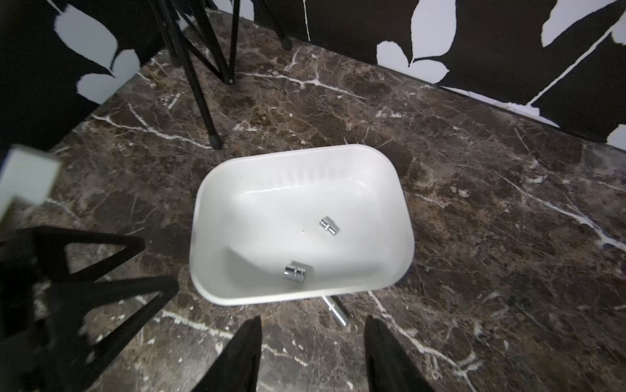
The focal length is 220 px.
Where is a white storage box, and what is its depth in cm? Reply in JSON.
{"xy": [237, 190], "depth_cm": 31.3}
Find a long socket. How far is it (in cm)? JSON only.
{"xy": [336, 311], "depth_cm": 26.6}
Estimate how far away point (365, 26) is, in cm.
40.1
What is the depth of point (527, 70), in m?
0.323
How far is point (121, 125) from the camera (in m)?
0.407
